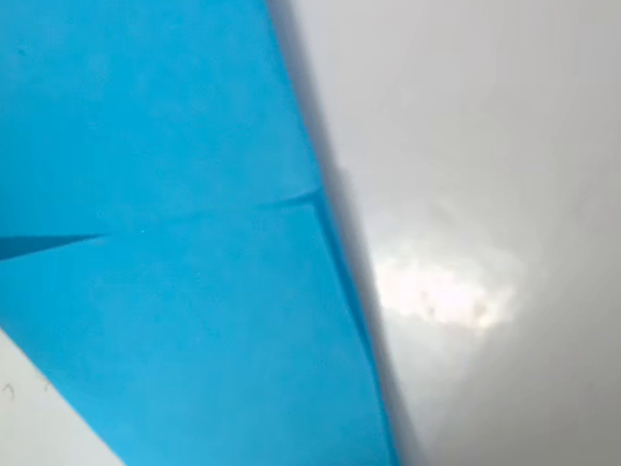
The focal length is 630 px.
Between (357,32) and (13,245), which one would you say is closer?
(357,32)

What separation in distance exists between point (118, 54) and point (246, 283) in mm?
30

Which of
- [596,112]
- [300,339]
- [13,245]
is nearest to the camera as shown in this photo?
[596,112]

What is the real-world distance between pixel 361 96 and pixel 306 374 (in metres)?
0.034

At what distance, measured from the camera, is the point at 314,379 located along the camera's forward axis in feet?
0.256

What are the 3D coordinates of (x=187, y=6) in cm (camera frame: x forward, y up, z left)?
(6.5, 2.2, 1.3)

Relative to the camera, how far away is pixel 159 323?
0.091 m

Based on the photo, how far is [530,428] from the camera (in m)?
0.065

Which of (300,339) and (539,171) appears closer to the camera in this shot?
(539,171)

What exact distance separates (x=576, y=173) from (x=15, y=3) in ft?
0.234

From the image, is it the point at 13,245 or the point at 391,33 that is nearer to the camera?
the point at 391,33

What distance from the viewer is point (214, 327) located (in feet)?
0.277

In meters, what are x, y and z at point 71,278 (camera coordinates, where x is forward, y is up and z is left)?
(0.102, -0.007, 0.041)

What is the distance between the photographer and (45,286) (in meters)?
0.108

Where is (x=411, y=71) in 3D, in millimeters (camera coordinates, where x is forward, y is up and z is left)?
(58, 14, -9)

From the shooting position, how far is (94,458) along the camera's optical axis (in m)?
0.121

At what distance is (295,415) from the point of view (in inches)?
3.25

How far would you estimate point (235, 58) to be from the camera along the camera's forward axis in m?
0.065

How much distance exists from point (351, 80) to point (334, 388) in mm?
35

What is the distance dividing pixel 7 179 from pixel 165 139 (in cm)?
4.5

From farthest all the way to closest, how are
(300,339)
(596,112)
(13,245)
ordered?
(13,245)
(300,339)
(596,112)

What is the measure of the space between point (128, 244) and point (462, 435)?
0.163ft

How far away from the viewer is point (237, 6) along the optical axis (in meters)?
0.062
